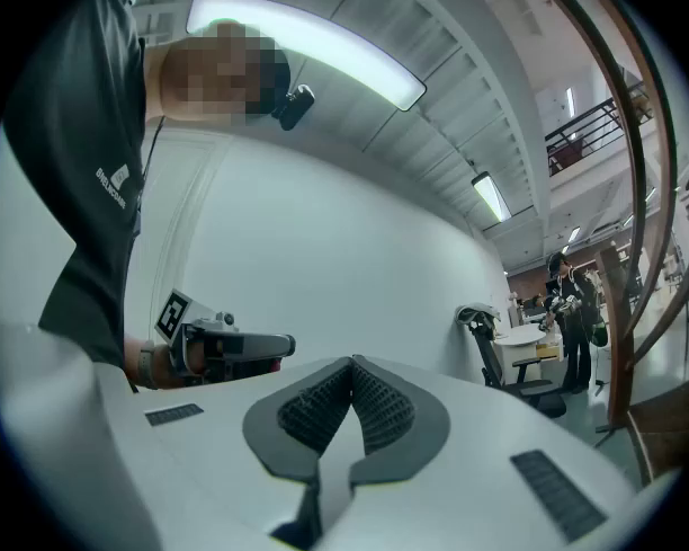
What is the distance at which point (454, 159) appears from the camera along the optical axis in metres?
1.348

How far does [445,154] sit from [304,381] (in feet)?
6.673

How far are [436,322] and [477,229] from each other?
2.661m

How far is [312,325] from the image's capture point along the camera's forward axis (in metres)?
0.705

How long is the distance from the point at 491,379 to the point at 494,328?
0.351 metres

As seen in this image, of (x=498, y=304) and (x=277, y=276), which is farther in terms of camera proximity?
(x=498, y=304)

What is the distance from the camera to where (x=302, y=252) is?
78.4cm

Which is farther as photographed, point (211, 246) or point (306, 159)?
point (306, 159)

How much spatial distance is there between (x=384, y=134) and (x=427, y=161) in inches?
22.23

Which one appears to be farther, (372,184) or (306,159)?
(372,184)

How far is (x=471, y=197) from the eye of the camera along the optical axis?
1882 millimetres

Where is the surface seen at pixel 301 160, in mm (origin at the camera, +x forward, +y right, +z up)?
(957, -286, 736)

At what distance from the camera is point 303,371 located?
84 millimetres

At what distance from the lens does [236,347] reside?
6.92 inches

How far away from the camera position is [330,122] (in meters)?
1.068

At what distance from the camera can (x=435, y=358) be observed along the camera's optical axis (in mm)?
989

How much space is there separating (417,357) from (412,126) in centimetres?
175.5

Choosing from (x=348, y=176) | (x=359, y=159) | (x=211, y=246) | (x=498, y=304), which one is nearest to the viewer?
(x=211, y=246)

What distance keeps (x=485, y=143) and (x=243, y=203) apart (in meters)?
2.151

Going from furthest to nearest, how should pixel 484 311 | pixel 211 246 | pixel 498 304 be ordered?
1. pixel 498 304
2. pixel 484 311
3. pixel 211 246

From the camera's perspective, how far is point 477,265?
196.7cm

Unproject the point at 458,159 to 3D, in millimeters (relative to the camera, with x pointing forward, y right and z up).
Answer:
(1338, 1174, 1208)

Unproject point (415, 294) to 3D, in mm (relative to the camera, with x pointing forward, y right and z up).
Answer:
(1082, 478, -130)
